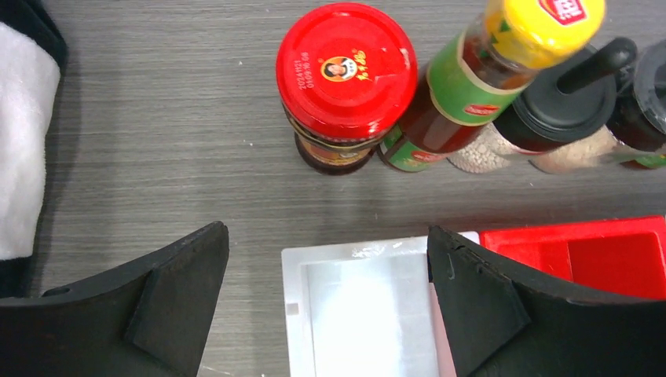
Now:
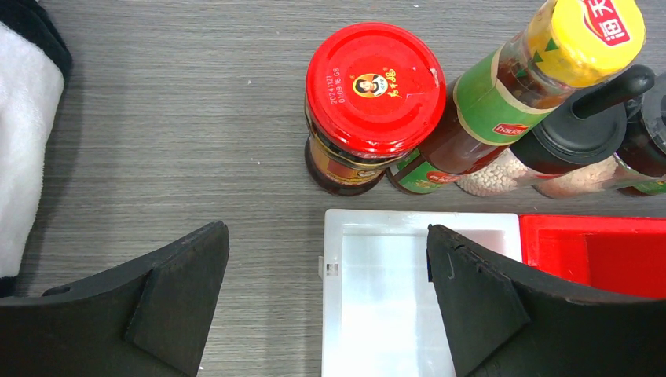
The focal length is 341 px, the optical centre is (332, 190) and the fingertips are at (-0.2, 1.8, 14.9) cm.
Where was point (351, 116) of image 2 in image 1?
[321, 101]
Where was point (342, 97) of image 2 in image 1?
[310, 82]
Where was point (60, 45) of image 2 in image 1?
[52, 33]
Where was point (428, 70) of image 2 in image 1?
[398, 50]
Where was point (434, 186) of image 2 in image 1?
[422, 165]
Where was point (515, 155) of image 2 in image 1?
[499, 132]
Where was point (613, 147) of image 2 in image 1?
[600, 122]
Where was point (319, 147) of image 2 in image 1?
[297, 131]
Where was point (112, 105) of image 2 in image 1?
[108, 91]
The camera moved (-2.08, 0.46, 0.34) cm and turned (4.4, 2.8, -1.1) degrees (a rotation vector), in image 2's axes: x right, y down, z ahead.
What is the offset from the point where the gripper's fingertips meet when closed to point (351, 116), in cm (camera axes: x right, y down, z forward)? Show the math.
Same point in image 1: (321, 101)
Lens distortion: small
Corrected for the turn = (321, 101) rotated by (-4.4, -2.8, 1.1) degrees = (306, 128)
Shift in x = 306 - 351 = -45 px
Pixels from centre = 306 - 332 = -26 px
Depth = (focal length · move right - pixels from centre · move ahead) / shift = (341 · (-2.08) - (-26) · 0.34) / (-45) = (-709.28 - (-8.84)) / (-45) = -700.44 / (-45) = 15.6 cm
Right of the camera = (x - centre x) · depth / focal length = (351 - 332) · 15.6 / 341 = 0.9 cm
Down from the camera = (y - centre y) · depth / focal length = (116 - 190) · 15.6 / 341 = -3.4 cm
From the fingertips = (right, down, depth) - fingertips = (0.9, -3.4, 15.6) - (-0.2, 1.8, 14.9) = (1.1, -5.2, 0.7) cm
Would closing now pinch that exact spot? no
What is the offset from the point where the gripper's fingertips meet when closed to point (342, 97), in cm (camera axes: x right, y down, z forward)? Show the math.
Same point in image 1: (310, 82)
Lens distortion: small
Corrected for the turn = (310, 82) rotated by (-4.4, -2.8, 1.1) degrees = (296, 109)
Shift in x = 296 - 342 = -46 px
Pixels from centre = 296 - 332 = -36 px
Depth = (focal length · move right - pixels from centre · move ahead) / shift = (341 · (-2.08) - (-36) · 0.34) / (-46) = (-709.28 - (-12.24)) / (-46) = -697.04 / (-46) = 15.2 cm
Right of the camera = (x - centre x) · depth / focal length = (342 - 332) · 15.2 / 341 = 0.4 cm
Down from the camera = (y - centre y) · depth / focal length = (97 - 190) · 15.2 / 341 = -4.1 cm
From the fingertips = (right, down, depth) - fingertips = (0.4, -4.1, 15.2) - (-0.2, 1.8, 14.9) = (0.6, -5.9, 0.3) cm
Would closing now pinch that exact spot? no
